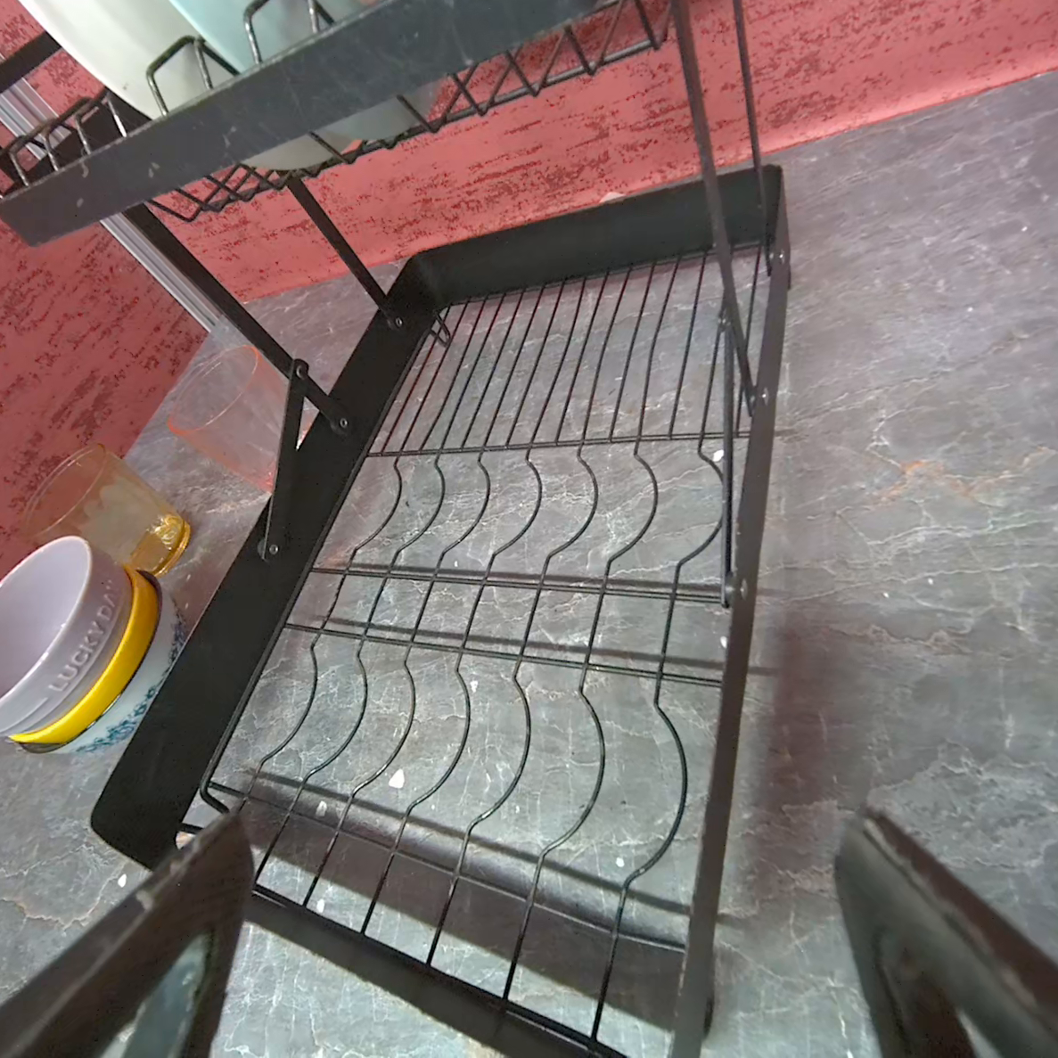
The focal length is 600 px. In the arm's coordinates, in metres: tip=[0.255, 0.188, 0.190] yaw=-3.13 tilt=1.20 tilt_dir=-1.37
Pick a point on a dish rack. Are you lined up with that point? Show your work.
Dish rack: at (449, 699)
Going straight down, the gripper lands at: (745, 950)
Error right in the image ≈ -0.130 m
Error up in the image ≈ 0.110 m
Image right, in the arm's axes = (cos(yaw), sin(yaw)) = (cos(-3.13), sin(-3.13)) = (-1.000, -0.012)
Image up, in the arm's axes = (-sin(yaw), cos(yaw)) = (0.012, -1.000)
Move = error right × image right + error up × image up = -0.130 × (-1.000, -0.012) + 0.110 × (0.012, -1.000) = (0.131, -0.108) m
New position = tip + move = (0.255, 0.188) + (0.131, -0.108) = (0.386, 0.080) m
Distance to move = √(0.131² + (-0.108)²) = 0.170 m
Lined up (within 0.02 m)? 0.170 ≥ 0.02, so no
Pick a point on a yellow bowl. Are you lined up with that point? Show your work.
Yellow bowl: at (146, 606)
Going straight down, the gripper lands at: (745, 950)
Error right in the image ≈ -0.319 m
Error up in the image ≈ 0.178 m
Image right, in the arm's axes = (cos(yaw), sin(yaw)) = (cos(-3.13), sin(-3.13)) = (-1.000, -0.012)
Image up, in the arm's axes = (-sin(yaw), cos(yaw)) = (0.012, -1.000)
Move = error right × image right + error up × image up = -0.319 × (-1.000, -0.012) + 0.178 × (0.012, -1.000) = (0.321, -0.174) m
New position = tip + move = (0.255, 0.188) + (0.321, -0.174) = (0.576, 0.014) m
Distance to move = √(0.321² + (-0.174)²) = 0.365 m
Lined up (within 0.02 m)? 0.365 ≥ 0.02, so no
